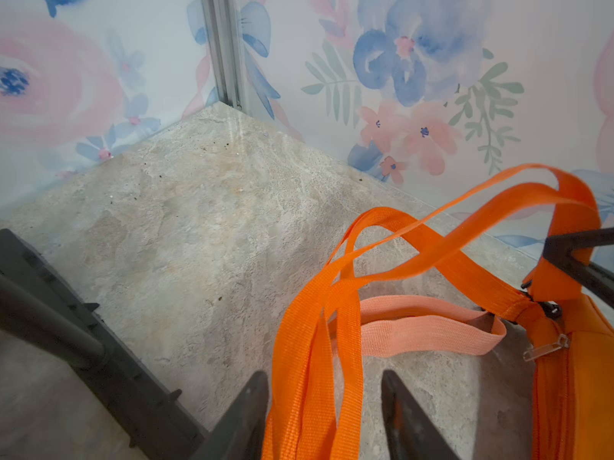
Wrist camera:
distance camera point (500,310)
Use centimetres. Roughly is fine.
22 cm.
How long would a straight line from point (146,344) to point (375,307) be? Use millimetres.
~192 mm
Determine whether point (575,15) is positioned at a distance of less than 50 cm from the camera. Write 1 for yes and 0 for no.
1
